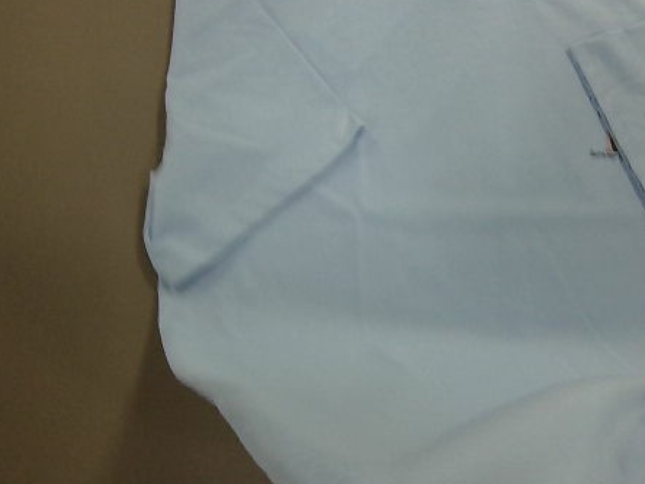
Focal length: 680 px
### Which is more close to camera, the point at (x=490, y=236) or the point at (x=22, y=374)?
point at (x=22, y=374)

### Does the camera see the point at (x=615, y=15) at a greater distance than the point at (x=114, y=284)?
yes

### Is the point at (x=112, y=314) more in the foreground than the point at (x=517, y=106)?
yes

